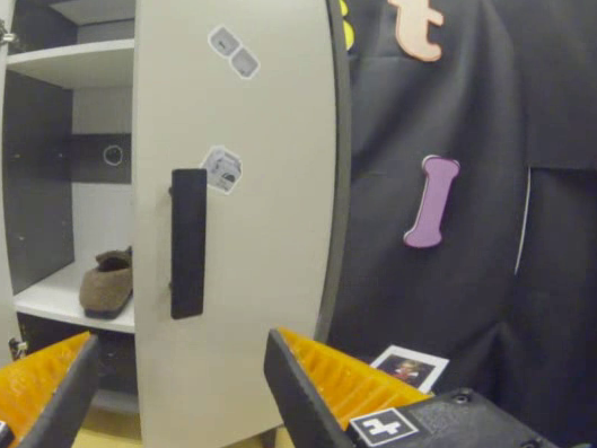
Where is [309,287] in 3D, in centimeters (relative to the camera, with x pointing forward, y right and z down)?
(45.8, 1.8, 9.0)

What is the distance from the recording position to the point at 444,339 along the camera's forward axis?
113.8cm

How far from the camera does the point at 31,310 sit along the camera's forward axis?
443 mm

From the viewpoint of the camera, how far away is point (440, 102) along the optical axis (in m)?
1.003

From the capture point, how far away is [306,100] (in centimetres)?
39.2

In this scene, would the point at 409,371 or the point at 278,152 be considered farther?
the point at 409,371

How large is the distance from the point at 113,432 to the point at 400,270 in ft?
2.958

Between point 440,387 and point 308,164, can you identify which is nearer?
point 308,164

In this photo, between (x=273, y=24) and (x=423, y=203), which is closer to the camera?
(x=273, y=24)

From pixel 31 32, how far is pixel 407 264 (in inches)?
45.21

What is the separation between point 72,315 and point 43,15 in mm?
601

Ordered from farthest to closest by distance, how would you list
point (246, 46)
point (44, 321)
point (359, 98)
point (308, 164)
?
1. point (359, 98)
2. point (44, 321)
3. point (308, 164)
4. point (246, 46)

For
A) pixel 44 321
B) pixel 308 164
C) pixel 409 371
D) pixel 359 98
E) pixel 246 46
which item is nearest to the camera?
pixel 246 46

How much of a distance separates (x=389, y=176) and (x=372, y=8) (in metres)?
0.595

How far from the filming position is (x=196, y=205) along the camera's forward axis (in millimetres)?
300

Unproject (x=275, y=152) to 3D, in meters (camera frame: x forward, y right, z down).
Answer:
(0.374, -0.022, -0.084)

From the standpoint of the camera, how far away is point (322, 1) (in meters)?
0.392

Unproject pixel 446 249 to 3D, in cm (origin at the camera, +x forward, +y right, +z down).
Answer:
(108.2, 48.1, 9.8)

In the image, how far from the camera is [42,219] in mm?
545

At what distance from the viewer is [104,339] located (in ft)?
2.273

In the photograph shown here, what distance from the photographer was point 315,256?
452mm

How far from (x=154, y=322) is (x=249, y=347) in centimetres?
14.1

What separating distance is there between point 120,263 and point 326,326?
13.97 inches
